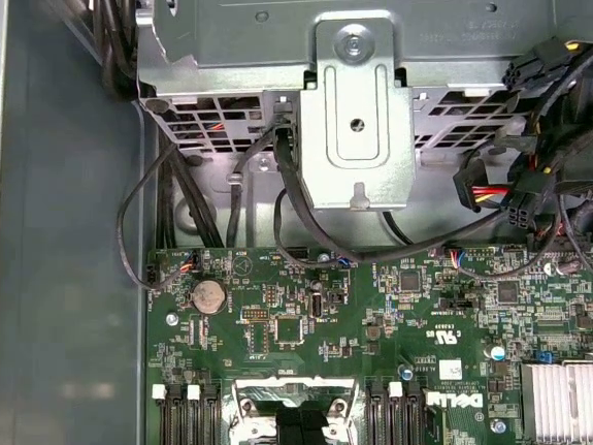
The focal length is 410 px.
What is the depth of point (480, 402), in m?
0.24
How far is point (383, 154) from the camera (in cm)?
17.3
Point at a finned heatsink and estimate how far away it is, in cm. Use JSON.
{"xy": [556, 398], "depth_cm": 23.0}
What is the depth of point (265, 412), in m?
0.24
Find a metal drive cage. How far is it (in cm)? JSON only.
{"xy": [356, 109], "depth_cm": 17.5}
